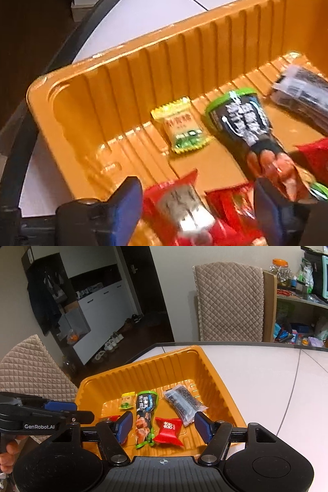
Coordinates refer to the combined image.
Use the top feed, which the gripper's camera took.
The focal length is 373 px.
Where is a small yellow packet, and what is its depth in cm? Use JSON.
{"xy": [181, 131], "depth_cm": 27.8}
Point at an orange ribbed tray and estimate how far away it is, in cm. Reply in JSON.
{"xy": [129, 87], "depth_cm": 26.6}
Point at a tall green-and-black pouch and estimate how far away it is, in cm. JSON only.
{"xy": [248, 132], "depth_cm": 27.3}
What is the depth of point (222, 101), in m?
0.28
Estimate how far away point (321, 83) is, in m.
0.31
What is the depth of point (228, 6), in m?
0.29
